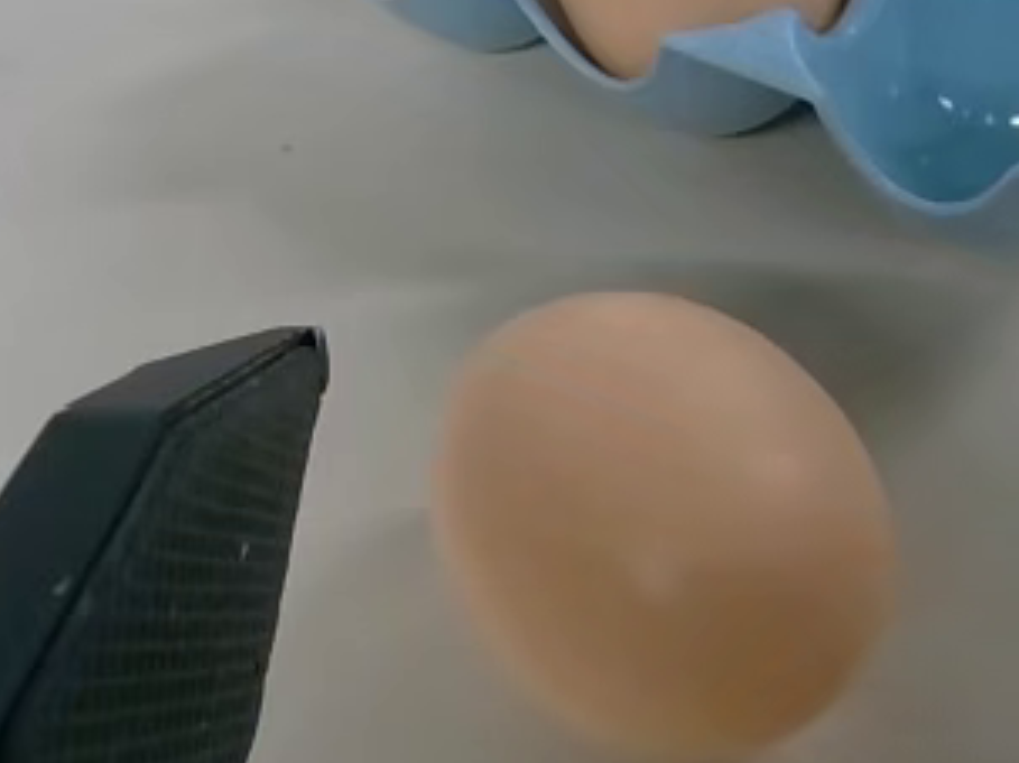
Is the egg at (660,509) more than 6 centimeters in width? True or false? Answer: False.
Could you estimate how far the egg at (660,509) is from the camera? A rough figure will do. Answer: 0.11 meters.
